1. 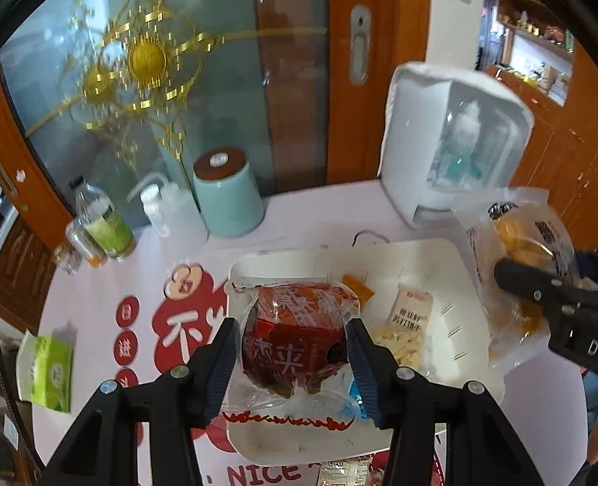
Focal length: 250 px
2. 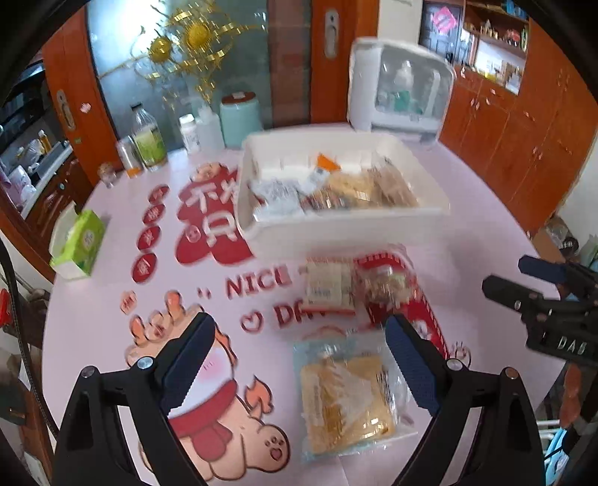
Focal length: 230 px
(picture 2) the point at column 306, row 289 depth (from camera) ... 30.6 centimeters.
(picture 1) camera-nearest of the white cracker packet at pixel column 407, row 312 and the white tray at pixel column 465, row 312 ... The white tray.
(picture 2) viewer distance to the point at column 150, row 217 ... 39.5 centimeters.
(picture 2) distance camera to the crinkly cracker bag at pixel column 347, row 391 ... 19.9 centimeters.
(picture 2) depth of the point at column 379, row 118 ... 45.5 centimeters.
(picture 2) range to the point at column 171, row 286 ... 30.6 centimeters.
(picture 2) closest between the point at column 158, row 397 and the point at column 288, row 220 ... The point at column 158, row 397.
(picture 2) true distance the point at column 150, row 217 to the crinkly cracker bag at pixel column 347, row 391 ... 45.4 centimeters.
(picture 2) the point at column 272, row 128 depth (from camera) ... 63.9 centimeters.
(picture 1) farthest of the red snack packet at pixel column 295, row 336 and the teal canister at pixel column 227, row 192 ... The teal canister.
